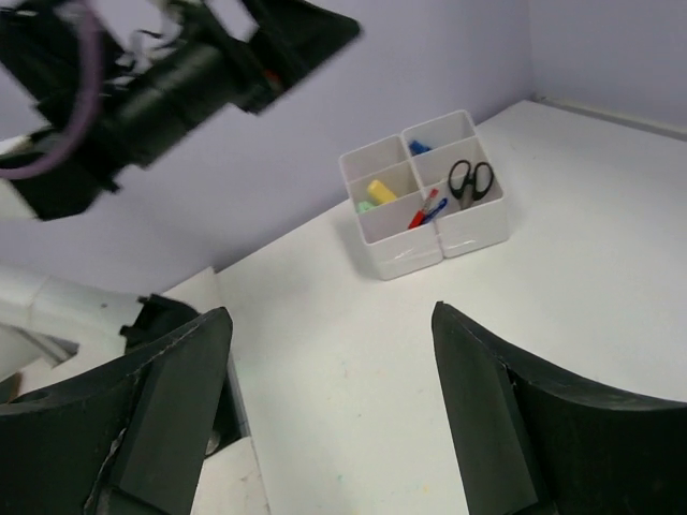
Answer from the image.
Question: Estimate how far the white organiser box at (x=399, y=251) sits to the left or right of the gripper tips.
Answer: Right: 0.078 m.

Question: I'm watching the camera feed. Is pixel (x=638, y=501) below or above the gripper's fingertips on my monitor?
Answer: Below.

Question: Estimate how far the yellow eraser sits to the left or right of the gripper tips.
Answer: Right: 0.056 m.

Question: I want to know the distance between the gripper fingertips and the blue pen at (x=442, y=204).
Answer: Approximately 0.411 m.

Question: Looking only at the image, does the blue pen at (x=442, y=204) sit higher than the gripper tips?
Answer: Yes.

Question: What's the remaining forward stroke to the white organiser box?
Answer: Approximately 0.285 m.

